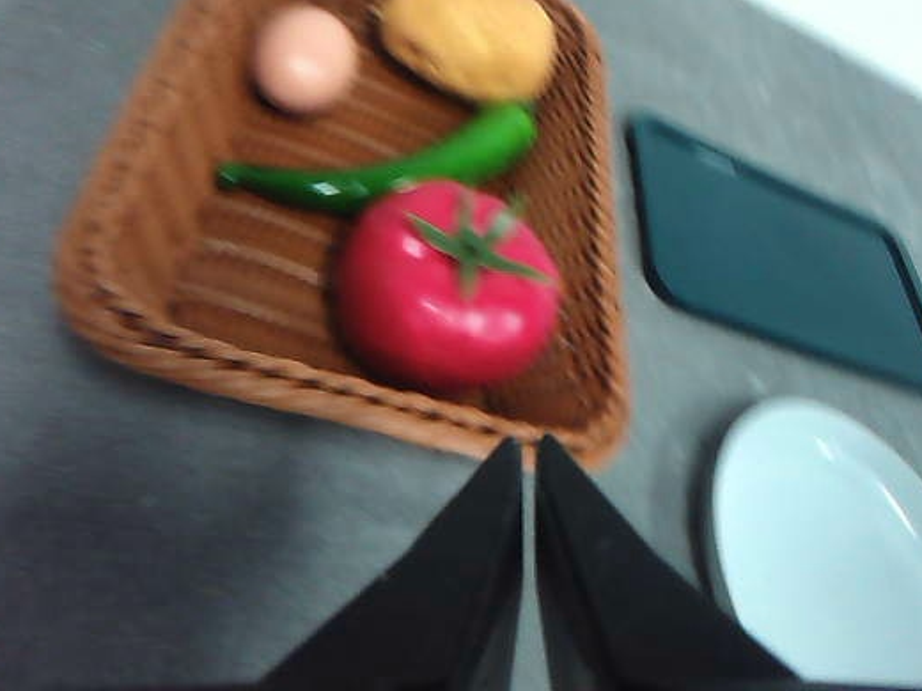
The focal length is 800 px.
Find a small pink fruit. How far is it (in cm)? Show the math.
Location: (305, 57)
Opposite edges: (304, 7), (304, 112)
Size in the image = 112 - 7 = 105 px
Real size: about 4.5 cm
Depth = focal length * real size / size in the image = 800 * 4.5 / 105 = 34.3 cm
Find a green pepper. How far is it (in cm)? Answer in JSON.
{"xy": [383, 167], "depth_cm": 34.6}
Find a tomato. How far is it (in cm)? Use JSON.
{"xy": [449, 286], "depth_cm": 27.4}
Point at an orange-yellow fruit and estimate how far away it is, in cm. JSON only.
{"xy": [467, 29], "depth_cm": 38.5}
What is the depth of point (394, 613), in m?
0.077
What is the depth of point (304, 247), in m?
0.332
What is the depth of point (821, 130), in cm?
71.0
